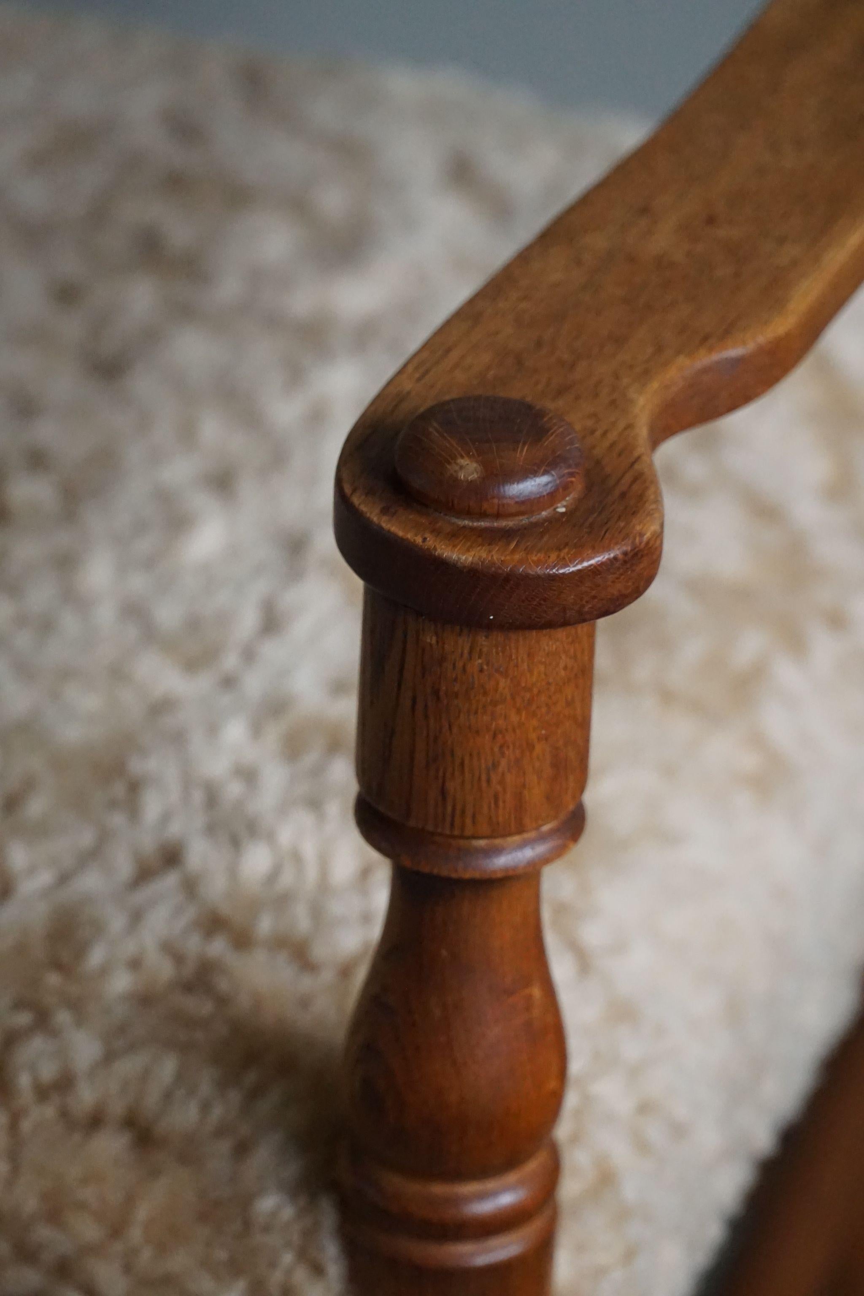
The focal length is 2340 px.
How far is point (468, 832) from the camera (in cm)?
45.3
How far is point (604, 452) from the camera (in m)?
0.446
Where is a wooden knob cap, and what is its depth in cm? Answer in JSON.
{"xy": [490, 457], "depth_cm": 42.6}
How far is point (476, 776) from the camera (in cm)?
44.7
